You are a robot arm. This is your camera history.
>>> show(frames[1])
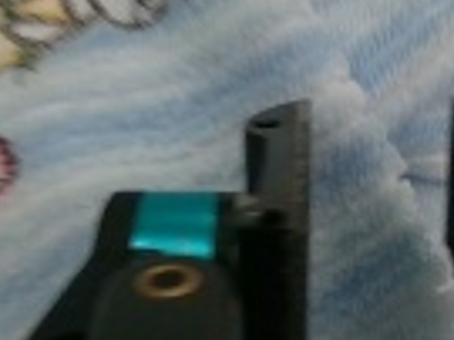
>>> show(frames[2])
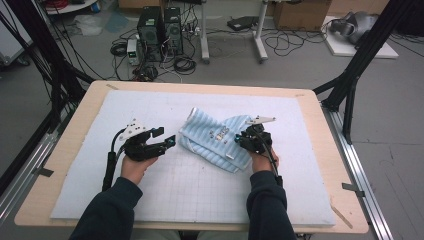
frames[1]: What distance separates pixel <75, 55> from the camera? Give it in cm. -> Around 13.5 cm.
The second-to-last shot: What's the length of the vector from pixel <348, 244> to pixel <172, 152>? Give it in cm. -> Around 3.6 cm.
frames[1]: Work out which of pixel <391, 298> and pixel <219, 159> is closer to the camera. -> Pixel <391, 298>.
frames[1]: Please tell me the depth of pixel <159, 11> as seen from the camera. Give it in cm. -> Around 13.1 cm.
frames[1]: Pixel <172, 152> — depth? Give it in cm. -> Around 12.5 cm.
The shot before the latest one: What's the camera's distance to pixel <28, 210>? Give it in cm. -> Around 12.6 cm.
